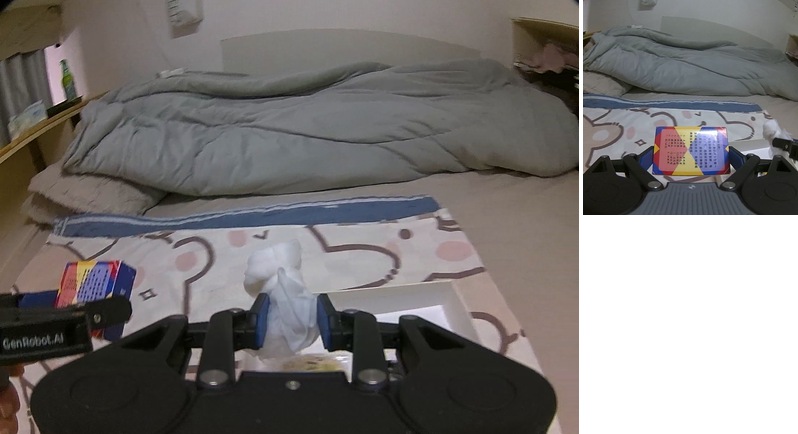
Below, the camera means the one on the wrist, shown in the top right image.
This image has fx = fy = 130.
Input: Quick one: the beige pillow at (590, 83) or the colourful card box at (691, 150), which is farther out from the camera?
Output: The beige pillow.
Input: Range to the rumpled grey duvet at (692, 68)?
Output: 0.625 m.
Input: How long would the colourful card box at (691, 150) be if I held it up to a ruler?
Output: 0.078 m.
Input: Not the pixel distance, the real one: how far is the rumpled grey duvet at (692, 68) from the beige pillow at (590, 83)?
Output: 0.509 m.
